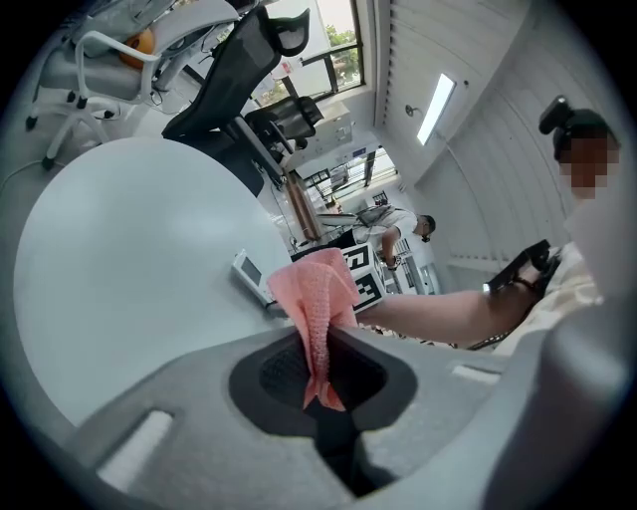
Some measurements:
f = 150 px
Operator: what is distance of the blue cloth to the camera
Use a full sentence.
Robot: I can't answer that: there isn't a blue cloth in the photo.
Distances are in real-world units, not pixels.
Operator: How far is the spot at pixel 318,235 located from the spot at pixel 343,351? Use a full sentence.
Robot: The vector from the spot at pixel 318,235 to the spot at pixel 343,351 has a length of 324.4 centimetres.
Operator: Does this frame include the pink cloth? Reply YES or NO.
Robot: YES
